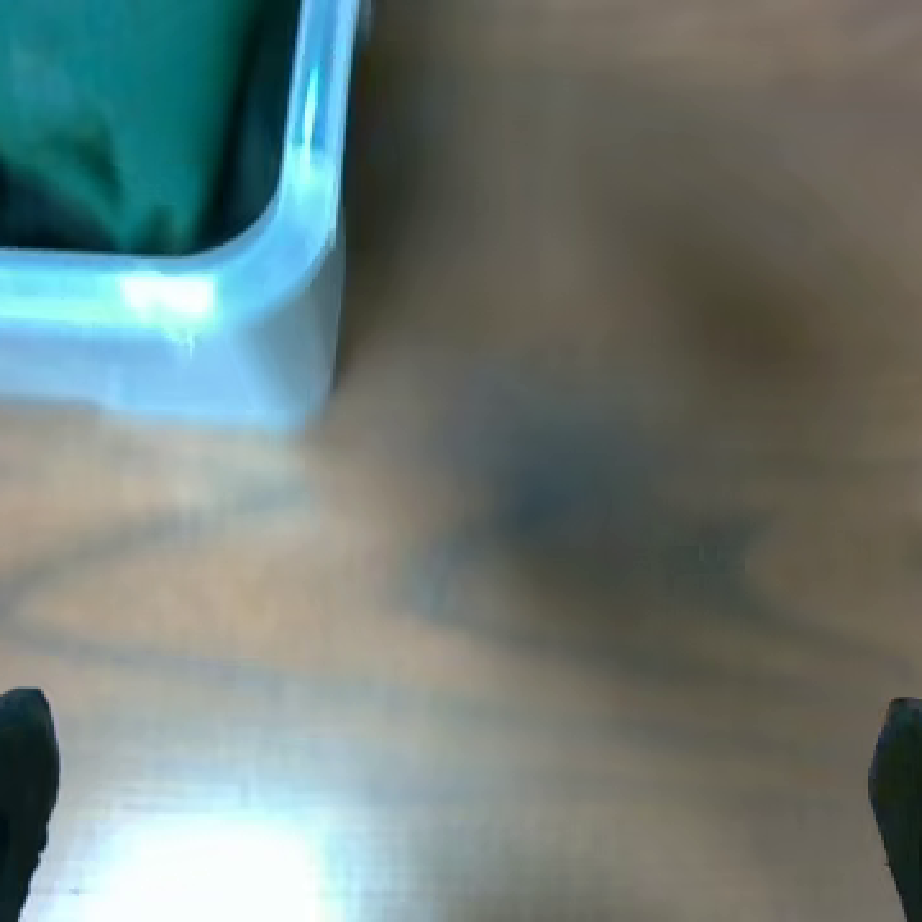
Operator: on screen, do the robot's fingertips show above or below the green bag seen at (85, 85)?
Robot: below
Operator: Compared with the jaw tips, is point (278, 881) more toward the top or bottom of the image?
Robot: bottom
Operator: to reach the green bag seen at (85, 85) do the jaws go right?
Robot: nope
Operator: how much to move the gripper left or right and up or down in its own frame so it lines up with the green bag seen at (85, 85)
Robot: 3.0 inches left; 2.8 inches up
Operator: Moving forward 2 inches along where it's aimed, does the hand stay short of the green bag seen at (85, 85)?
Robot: yep
